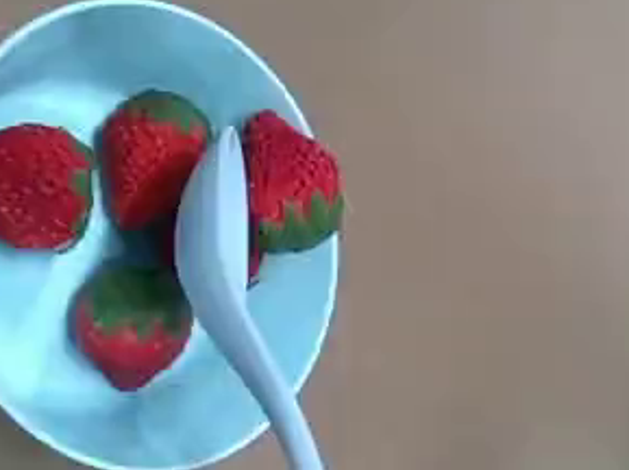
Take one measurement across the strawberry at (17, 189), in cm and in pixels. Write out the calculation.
Actual size ≈ 3.0 cm
Edges: (14, 247), (21, 126)
Apparent size = √((21 - 14)² + (247 - 126)²) = 121 px
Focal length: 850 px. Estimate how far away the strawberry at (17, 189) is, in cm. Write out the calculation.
Depth = focal length · actual size / apparent size = 850 · 3.0 / 121 = 21.1 cm
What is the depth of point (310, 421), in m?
0.317
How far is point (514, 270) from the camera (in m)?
0.410
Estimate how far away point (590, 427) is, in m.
0.471
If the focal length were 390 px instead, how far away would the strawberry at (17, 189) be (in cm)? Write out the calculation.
Depth = focal length · actual size / apparent size = 390 · 3.0 / 121 = 9.7 cm
